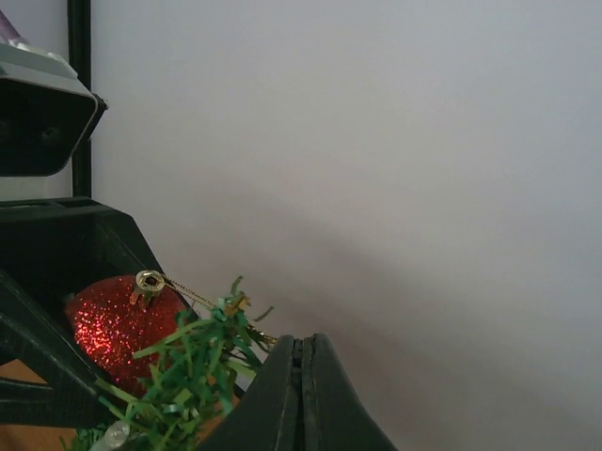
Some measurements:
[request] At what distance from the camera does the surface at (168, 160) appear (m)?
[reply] 0.637m
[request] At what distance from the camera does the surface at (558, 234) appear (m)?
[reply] 0.338m
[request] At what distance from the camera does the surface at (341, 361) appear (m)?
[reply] 0.518m
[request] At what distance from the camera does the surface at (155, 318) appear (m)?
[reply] 0.126m
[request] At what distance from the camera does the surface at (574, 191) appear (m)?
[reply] 0.324m
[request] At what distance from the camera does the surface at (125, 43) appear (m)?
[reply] 0.632m
